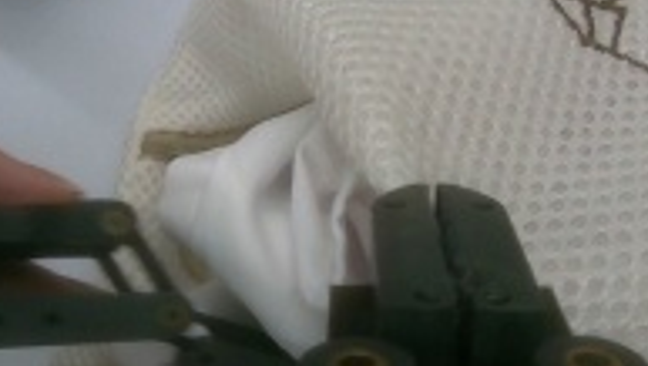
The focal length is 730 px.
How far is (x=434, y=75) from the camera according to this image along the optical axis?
16.0cm

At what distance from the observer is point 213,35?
18.8 centimetres

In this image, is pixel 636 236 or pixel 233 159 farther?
pixel 233 159

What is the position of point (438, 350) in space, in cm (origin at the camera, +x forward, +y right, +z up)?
(8.1, 1.3, -1.9)

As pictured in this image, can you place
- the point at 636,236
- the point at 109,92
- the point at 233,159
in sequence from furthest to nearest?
the point at 109,92 → the point at 233,159 → the point at 636,236

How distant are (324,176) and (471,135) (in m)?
0.03

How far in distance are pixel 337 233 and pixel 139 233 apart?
0.05 metres

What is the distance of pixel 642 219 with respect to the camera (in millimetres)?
144

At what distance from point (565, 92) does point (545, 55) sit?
11mm

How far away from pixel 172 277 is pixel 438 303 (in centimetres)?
11.1

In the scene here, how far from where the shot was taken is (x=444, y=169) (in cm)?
14.9

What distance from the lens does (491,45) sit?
169mm

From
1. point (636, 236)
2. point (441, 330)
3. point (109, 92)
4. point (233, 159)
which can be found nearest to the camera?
point (441, 330)

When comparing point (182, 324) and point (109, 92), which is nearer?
point (182, 324)

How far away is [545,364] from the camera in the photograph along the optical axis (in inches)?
2.79

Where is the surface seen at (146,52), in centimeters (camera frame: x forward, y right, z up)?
(30.2, -7.2, 5.3)

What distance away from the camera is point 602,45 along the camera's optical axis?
0.583 ft

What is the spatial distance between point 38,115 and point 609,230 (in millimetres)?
237

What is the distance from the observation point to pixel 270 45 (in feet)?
0.57

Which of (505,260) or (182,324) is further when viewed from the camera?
(182,324)

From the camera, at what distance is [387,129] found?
0.493 feet

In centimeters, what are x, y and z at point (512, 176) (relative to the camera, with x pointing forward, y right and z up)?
(15.1, 3.9, 0.1)

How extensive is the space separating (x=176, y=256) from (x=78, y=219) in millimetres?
28
